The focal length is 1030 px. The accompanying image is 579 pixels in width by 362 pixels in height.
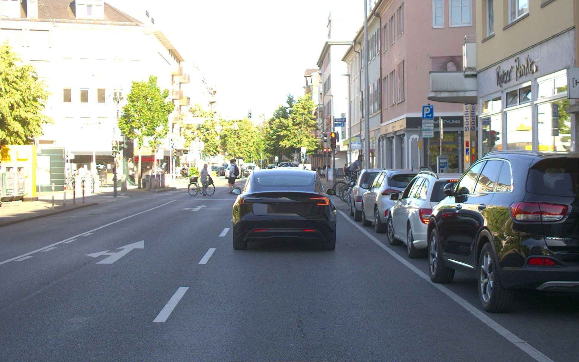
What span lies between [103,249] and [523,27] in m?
14.9

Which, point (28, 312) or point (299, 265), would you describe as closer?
point (28, 312)

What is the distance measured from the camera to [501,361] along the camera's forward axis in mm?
8114

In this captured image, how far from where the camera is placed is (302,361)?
814 cm

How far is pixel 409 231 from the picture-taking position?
18178mm

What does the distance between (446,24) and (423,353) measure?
4561 cm

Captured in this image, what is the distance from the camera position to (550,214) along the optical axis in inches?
382

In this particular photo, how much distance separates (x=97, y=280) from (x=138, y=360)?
5.74 metres

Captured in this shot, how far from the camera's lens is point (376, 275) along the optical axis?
48.2 ft

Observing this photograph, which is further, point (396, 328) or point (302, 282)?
point (302, 282)

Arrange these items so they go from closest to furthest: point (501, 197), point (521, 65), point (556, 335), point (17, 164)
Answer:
point (556, 335) < point (501, 197) < point (521, 65) < point (17, 164)

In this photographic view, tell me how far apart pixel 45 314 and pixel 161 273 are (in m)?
4.13

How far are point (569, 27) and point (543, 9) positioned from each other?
102 inches

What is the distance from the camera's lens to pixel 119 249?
18.7m

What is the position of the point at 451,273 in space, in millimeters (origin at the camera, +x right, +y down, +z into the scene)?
(2085, 1210, 13122)

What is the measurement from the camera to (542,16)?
26.6 metres

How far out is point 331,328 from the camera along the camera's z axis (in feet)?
32.0

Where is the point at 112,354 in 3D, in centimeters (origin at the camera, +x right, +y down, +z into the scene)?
(-142, 142, 836)

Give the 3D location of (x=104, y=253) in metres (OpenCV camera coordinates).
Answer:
(-3.19, 1.32, 18.00)

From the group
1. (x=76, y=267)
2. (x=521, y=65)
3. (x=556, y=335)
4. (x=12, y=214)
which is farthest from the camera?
(x=12, y=214)

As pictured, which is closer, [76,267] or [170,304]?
[170,304]

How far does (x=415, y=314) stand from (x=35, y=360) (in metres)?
4.20

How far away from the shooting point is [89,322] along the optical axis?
1000cm
